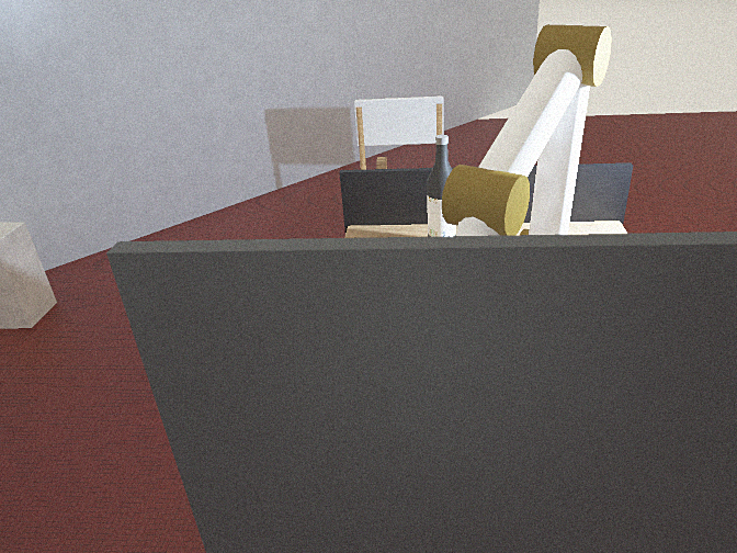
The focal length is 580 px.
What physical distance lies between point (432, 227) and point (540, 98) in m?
0.561

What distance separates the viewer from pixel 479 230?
3.103 feet

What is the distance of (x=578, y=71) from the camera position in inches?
41.28

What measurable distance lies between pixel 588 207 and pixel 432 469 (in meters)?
1.259

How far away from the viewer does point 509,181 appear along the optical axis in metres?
0.919

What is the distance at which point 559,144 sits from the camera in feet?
3.725

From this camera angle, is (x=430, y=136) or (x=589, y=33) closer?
(x=589, y=33)

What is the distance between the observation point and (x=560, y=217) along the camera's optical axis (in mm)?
1200

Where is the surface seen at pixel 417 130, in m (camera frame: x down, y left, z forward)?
(-0.706, -0.238, 2.811)

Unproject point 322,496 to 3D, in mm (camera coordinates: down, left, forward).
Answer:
(225, 46, 600)

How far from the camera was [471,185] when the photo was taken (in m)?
0.943

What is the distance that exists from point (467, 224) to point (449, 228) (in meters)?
0.565

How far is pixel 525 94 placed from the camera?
3.401ft

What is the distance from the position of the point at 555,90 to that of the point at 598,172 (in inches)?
24.86

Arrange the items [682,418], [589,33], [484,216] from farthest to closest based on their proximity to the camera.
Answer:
1. [589,33]
2. [484,216]
3. [682,418]

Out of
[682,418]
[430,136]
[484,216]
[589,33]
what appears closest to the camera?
[682,418]

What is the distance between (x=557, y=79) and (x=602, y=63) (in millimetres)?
125

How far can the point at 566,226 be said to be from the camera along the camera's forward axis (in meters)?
1.217

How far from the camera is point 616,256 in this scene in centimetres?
43.3

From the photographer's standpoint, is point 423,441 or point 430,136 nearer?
point 423,441

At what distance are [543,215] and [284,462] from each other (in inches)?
32.71

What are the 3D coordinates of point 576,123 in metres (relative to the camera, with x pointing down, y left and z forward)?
(-0.296, -0.403, 1.118)

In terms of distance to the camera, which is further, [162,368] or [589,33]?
[589,33]
